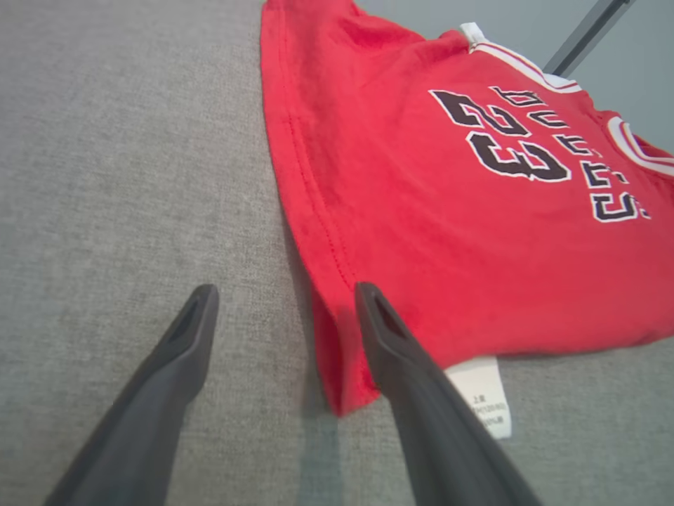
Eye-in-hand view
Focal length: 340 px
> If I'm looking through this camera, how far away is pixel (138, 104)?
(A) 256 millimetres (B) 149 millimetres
(B) 149 millimetres
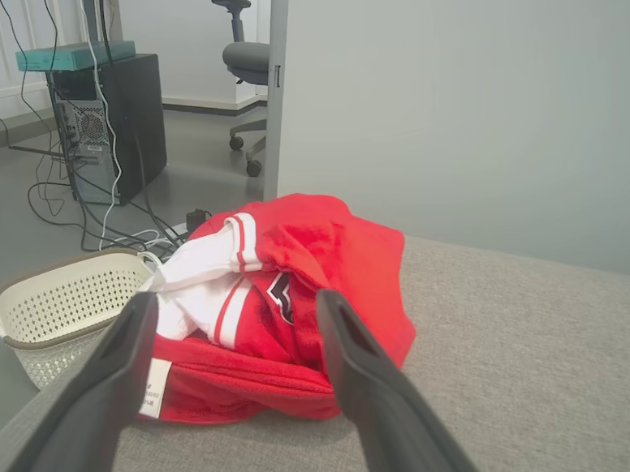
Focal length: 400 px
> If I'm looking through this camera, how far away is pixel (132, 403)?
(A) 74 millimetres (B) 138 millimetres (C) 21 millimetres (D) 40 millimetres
(A) 74 millimetres
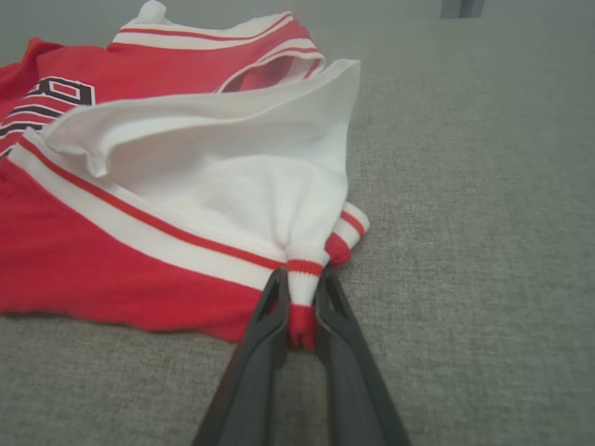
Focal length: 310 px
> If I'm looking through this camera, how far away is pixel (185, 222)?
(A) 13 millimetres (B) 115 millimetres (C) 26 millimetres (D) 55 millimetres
(B) 115 millimetres
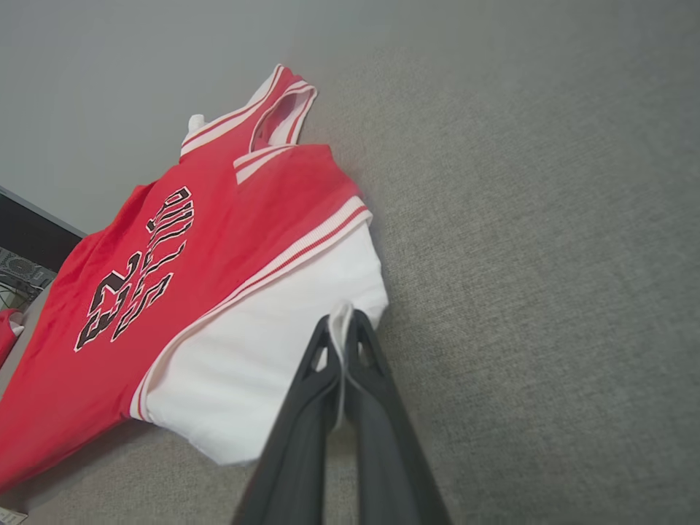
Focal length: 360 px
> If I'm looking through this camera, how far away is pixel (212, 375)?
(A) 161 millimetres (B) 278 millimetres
(A) 161 millimetres
